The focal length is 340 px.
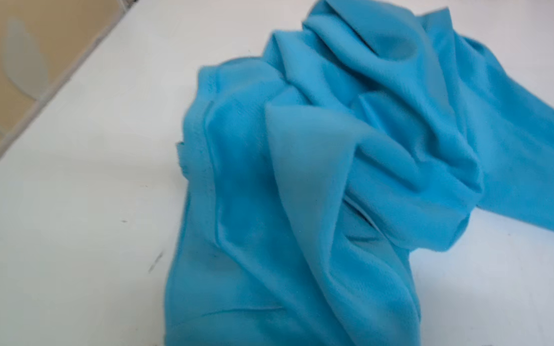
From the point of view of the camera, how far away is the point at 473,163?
15.1 cm

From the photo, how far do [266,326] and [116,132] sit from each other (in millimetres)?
187

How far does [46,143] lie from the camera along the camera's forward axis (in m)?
0.261

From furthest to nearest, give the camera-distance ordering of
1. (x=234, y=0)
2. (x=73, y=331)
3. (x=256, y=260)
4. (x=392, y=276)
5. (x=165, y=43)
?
(x=234, y=0) > (x=165, y=43) > (x=73, y=331) > (x=256, y=260) > (x=392, y=276)

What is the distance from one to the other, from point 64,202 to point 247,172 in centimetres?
13.1

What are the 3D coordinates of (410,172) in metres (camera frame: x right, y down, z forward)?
(0.055, 0.000, 0.134)

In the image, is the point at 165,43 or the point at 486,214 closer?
the point at 486,214

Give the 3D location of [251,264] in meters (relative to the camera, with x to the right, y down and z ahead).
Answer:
(-0.010, 0.038, 0.150)

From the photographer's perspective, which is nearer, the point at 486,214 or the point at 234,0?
the point at 486,214

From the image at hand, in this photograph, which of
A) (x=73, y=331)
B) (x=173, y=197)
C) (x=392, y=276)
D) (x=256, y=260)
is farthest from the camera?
(x=173, y=197)

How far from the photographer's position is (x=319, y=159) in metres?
0.121

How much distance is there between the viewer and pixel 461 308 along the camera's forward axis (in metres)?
0.158

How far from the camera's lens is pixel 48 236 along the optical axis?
0.214m

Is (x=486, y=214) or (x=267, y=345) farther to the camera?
(x=486, y=214)

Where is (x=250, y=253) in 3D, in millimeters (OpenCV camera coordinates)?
(-11, 34, 153)

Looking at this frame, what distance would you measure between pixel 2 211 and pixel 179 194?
110mm

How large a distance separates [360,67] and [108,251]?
0.168m

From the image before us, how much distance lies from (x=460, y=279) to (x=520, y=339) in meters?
0.034

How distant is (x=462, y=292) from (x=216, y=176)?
136 millimetres

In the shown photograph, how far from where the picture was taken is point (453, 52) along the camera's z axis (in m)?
0.210

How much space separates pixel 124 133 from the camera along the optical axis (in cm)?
26.1

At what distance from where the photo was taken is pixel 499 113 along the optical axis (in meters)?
0.208

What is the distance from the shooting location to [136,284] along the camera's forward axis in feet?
0.617
